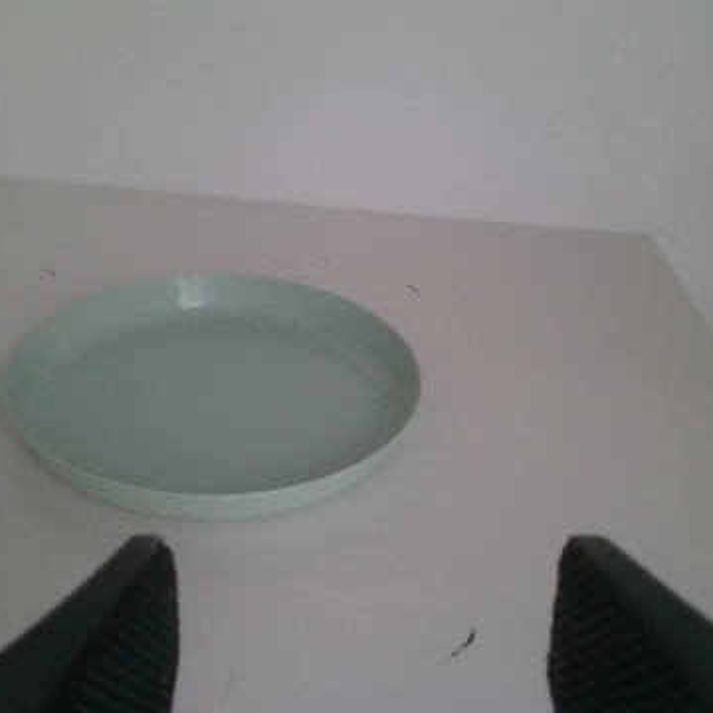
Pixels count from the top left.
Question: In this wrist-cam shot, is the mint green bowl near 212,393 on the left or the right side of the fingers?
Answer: Hmm, left.

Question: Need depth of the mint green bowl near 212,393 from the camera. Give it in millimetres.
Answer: About 417 millimeters from the camera.

